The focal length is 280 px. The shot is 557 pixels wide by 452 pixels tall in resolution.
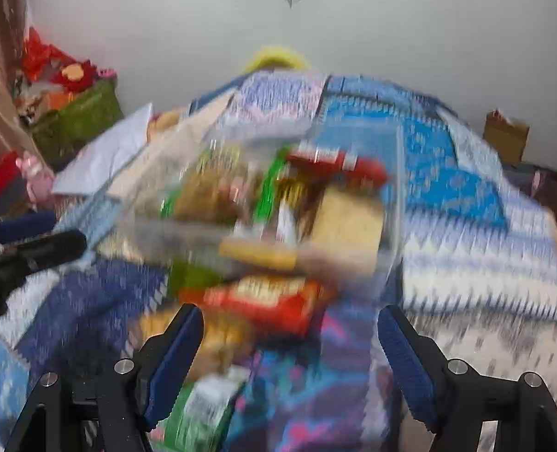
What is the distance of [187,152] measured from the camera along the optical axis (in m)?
0.427

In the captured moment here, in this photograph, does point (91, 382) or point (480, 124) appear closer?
point (91, 382)

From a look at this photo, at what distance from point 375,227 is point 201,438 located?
8.02 inches

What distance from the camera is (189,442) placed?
0.133 m

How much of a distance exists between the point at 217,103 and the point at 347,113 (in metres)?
0.246

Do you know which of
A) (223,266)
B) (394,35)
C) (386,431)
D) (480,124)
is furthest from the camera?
(480,124)

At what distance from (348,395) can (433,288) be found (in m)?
0.118

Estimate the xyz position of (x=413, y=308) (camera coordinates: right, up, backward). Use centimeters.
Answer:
(10.9, -6.6, -20.7)

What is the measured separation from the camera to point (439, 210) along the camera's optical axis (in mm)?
269

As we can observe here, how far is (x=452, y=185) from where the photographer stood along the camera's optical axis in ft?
0.970

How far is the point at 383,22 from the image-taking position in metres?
0.942

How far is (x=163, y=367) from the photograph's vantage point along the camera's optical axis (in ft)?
0.233

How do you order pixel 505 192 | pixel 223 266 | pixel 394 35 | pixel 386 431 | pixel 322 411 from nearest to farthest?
1. pixel 386 431
2. pixel 322 411
3. pixel 223 266
4. pixel 505 192
5. pixel 394 35

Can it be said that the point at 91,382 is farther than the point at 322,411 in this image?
No

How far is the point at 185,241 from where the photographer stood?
0.226 m

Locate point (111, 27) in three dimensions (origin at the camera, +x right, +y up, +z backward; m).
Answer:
(-0.955, 1.136, -1.110)

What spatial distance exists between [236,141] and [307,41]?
0.999 m

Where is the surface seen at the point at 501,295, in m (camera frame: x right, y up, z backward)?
(0.192, -0.058, -0.185)

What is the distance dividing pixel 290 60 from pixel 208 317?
1.306 m

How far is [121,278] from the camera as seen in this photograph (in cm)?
27.9

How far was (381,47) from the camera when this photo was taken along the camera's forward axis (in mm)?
1032

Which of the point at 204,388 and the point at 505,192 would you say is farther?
the point at 505,192

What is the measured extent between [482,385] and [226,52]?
1488mm
